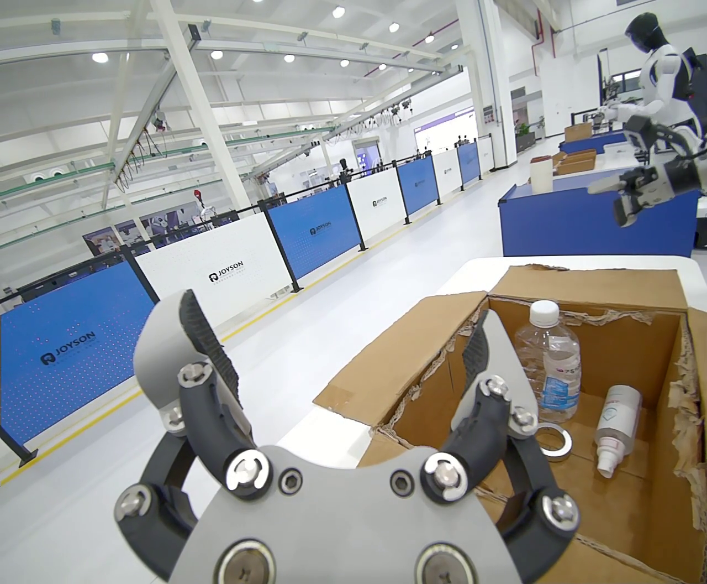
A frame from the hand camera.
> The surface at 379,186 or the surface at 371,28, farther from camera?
the surface at 371,28
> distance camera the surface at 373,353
~0.38 meters
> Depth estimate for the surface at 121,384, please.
~2.28 meters
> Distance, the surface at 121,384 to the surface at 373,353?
~2.87 meters
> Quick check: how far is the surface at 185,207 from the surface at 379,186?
~6.62 meters
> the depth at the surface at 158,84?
~3.46 meters
